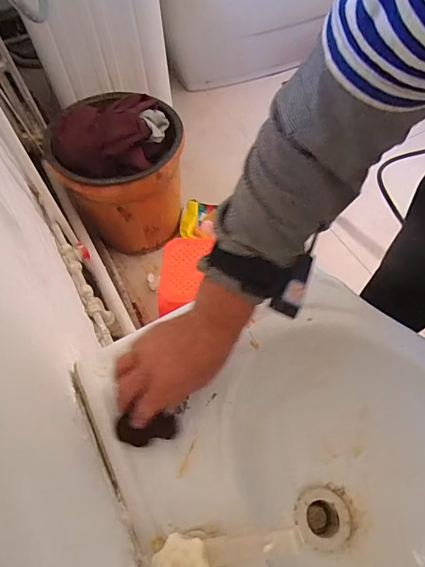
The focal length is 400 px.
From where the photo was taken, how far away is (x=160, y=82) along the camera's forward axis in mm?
1680

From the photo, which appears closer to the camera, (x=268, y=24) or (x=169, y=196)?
(x=169, y=196)

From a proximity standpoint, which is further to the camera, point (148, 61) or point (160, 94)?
point (160, 94)

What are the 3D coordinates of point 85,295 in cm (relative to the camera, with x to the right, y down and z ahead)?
(-30.5, 2.8, 96.7)

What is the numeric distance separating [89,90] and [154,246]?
0.730 metres

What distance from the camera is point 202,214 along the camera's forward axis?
145.3 cm

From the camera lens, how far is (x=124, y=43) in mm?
1436

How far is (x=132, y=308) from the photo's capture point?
1.278m

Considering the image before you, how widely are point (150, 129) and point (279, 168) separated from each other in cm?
91.4

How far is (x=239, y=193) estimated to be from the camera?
365 millimetres

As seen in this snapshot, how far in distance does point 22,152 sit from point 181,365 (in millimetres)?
786

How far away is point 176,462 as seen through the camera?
0.426 m

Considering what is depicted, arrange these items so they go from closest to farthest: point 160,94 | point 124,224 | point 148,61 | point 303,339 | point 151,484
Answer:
point 151,484 < point 303,339 < point 124,224 < point 148,61 < point 160,94

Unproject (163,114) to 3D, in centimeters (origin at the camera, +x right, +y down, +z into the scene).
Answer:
(-14.3, -49.6, 118.0)

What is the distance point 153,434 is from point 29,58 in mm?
2067

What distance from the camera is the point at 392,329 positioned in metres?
0.514

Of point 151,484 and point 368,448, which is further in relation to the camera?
point 368,448

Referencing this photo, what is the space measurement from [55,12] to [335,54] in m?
1.257

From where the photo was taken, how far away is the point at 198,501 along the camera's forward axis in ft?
1.379

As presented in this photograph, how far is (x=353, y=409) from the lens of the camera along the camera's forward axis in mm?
531

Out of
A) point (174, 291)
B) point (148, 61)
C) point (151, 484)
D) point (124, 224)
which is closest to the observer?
point (151, 484)

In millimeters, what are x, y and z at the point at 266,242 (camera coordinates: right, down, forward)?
(49, -36, 360)

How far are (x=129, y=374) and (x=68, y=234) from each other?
750 millimetres
